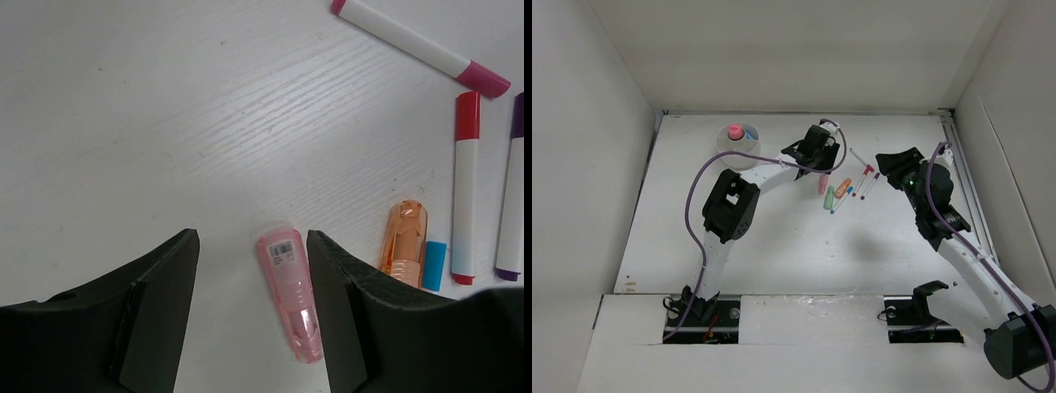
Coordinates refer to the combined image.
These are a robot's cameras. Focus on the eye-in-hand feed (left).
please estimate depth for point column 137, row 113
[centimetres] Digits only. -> 19.6
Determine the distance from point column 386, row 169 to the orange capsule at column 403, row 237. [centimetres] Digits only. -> 4.5
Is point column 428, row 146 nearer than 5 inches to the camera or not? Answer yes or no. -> no
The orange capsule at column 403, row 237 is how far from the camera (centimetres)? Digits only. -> 19.7
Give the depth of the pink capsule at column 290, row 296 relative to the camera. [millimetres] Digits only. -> 194
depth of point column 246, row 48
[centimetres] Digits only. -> 19.9
